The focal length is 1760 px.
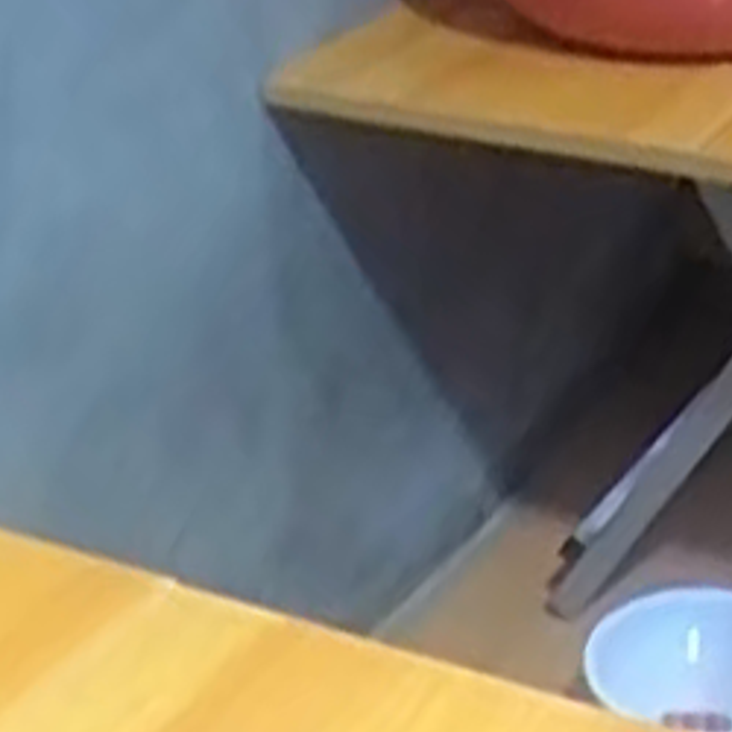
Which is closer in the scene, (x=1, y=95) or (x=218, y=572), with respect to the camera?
(x=1, y=95)

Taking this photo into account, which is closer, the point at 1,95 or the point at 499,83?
the point at 1,95

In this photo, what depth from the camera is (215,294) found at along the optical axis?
122.4 cm

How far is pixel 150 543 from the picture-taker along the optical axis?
3.937ft

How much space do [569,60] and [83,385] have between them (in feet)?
1.339

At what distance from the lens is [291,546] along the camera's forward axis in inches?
52.94

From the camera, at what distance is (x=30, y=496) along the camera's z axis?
1.087 meters

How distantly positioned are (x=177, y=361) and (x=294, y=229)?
0.132m

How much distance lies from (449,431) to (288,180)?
14.62 inches

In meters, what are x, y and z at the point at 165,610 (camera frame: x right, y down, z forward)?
(-0.074, 0.090, 0.649)

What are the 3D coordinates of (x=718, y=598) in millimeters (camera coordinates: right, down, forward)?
(266, 175, 1304)

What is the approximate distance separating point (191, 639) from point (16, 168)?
1.519ft

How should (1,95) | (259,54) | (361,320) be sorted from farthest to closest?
1. (361,320)
2. (259,54)
3. (1,95)

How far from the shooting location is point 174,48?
111.6 cm

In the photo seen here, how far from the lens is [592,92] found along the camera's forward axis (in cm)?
126.8

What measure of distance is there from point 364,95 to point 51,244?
12.05 inches

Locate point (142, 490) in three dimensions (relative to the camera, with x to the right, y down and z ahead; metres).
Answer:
(-0.149, 0.084, 1.193)

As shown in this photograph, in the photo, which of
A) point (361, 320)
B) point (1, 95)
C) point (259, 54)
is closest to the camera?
point (1, 95)

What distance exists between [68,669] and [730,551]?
42.27 inches

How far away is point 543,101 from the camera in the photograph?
51.00 inches

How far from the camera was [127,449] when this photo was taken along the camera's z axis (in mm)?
1173

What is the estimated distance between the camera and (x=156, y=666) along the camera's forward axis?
2.032ft
